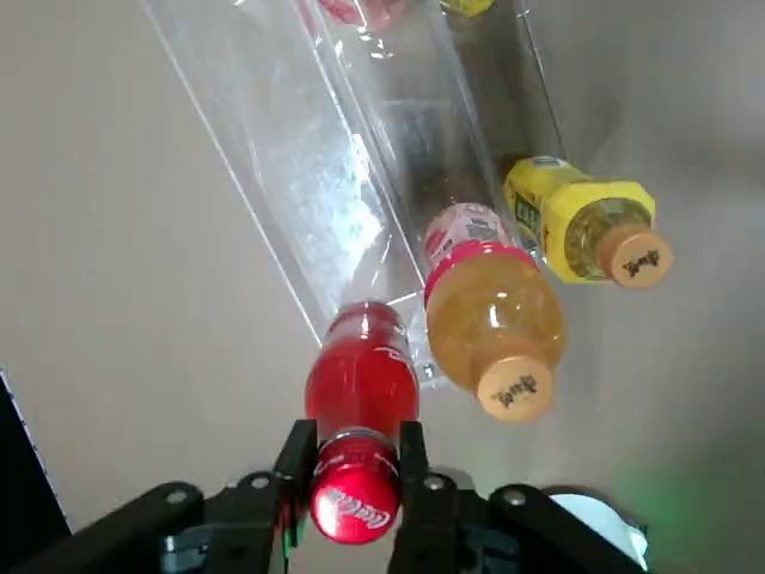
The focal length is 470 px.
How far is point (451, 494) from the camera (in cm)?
10.3
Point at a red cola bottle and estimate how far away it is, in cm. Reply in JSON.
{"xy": [362, 389], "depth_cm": 16.7}
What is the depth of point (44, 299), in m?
0.517
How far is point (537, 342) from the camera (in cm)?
19.3
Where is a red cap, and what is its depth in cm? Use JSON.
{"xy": [354, 496], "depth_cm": 12.0}
